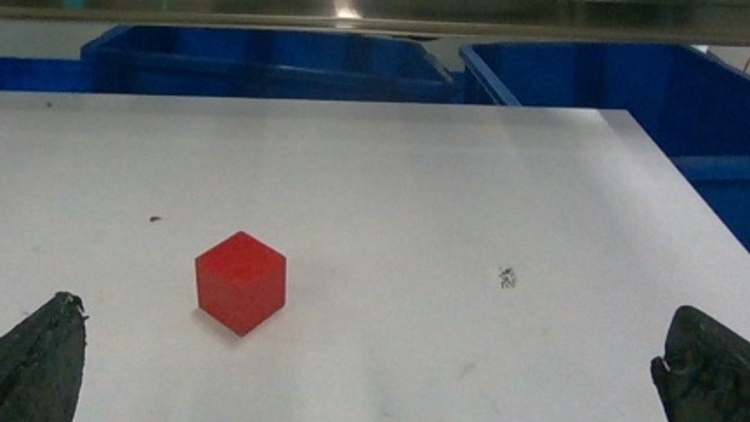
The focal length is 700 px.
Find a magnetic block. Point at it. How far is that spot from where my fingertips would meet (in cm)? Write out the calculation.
Where the fingertips would meet: at (373, 323), depth ≈ 10.1 cm
Magnetic block: at (242, 282), depth ≈ 35.7 cm
Ahead = object depth − fingertip depth = 35.7 − 10.1 = 25.6 cm
Right of the fingertips ≈ -4.4 cm
Down from the fingertips ≈ 3.6 cm
Total distance = √(ahead² + right² + down²) = √(25.6² + (-4.4)² + 3.6²) = 26.2 cm
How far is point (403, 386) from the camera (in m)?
0.344
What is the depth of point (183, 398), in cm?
33.3
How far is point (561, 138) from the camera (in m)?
0.570
